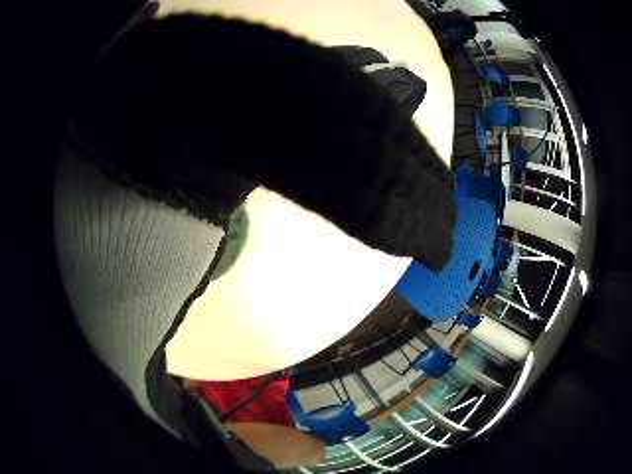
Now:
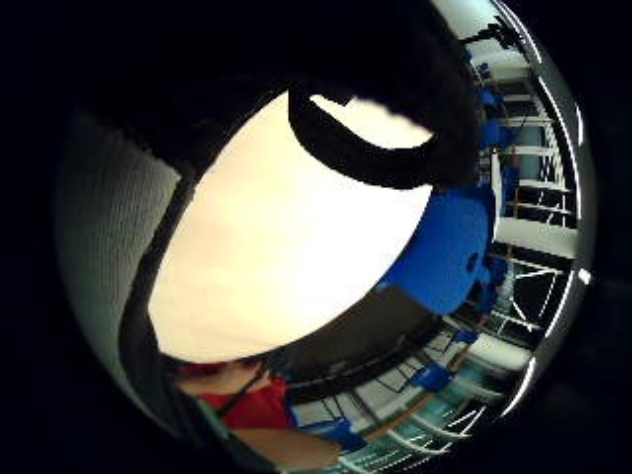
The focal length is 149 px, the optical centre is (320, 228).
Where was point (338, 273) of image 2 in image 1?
[316, 328]
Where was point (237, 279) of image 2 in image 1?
[216, 345]
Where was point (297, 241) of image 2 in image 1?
[262, 317]
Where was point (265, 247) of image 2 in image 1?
[231, 325]
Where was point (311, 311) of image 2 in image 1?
[293, 354]
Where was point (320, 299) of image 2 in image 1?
[301, 347]
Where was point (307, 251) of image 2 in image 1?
[275, 321]
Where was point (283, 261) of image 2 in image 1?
[253, 332]
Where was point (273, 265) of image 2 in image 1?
[244, 335]
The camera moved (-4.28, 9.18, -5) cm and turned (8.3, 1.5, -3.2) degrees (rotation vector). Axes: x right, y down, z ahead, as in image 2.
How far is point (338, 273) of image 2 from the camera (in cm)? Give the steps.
In image 1: (316, 328)
Lens distortion: too large to triangulate
Estimated depth ~ 20.2 cm
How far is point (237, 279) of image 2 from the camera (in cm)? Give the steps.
In image 1: (216, 345)
Lens distortion: too large to triangulate
Estimated depth ~ 14.7 cm
